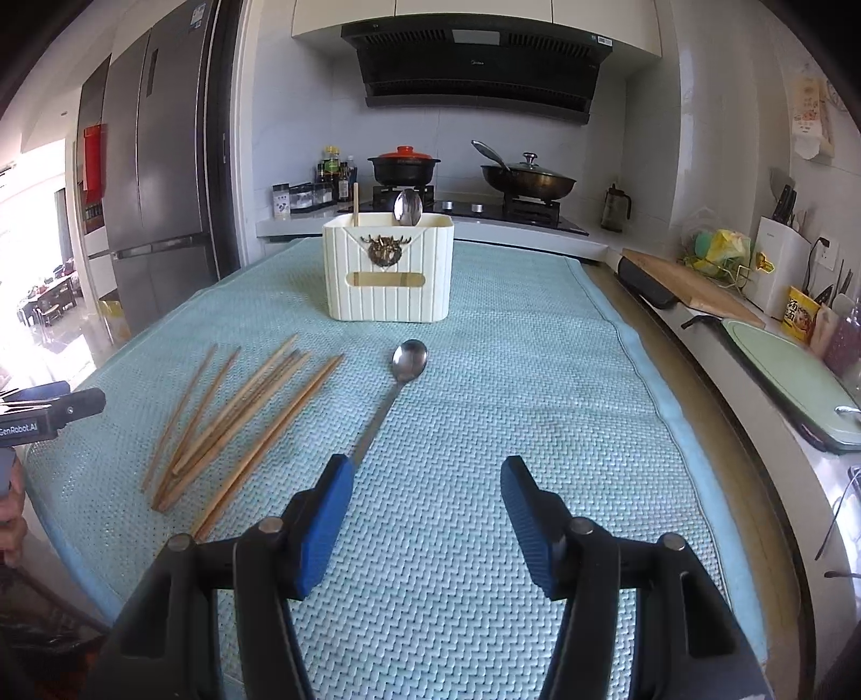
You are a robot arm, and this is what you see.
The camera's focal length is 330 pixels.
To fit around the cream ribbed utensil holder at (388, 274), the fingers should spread 6.1 inches.
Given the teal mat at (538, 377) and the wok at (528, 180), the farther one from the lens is the wok.
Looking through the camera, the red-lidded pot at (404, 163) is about 35.9 inches away.
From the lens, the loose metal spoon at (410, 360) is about 12.6 inches away.
